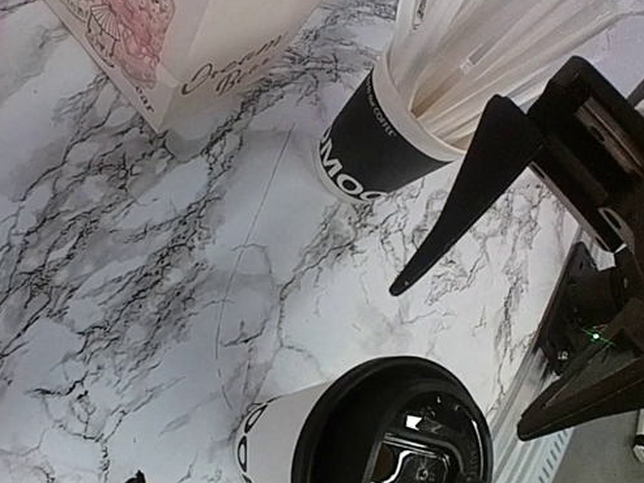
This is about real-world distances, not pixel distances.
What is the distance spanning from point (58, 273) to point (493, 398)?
0.34 meters

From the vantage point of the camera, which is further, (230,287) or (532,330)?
(532,330)

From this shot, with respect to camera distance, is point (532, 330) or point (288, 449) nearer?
point (288, 449)

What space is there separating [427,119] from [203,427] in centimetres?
22.2

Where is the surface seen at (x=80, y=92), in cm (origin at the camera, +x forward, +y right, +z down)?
(25.3, -15.9, -10.3)

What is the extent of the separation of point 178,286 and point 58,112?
0.14 metres

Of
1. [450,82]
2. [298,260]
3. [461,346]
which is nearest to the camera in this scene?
[450,82]

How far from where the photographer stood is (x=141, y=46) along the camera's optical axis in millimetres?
226

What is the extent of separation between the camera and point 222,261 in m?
0.27

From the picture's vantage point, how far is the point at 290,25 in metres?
0.27

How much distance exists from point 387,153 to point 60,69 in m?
0.23

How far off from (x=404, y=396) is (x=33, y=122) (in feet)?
0.86

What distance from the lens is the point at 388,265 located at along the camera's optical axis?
0.33 m

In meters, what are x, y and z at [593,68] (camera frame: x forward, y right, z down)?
(0.111, 0.083, -0.054)

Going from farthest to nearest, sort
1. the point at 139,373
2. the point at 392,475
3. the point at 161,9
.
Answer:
the point at 139,373 > the point at 161,9 > the point at 392,475

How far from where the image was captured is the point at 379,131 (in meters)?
0.26

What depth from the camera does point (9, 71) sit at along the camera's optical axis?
23.1 cm

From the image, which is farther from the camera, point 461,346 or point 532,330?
point 532,330

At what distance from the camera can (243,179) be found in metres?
0.29

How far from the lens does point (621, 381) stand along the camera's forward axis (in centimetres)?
11.9

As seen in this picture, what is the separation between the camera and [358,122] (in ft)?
0.89

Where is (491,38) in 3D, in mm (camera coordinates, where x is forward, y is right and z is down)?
(225, 98, -118)

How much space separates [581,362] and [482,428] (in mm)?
50
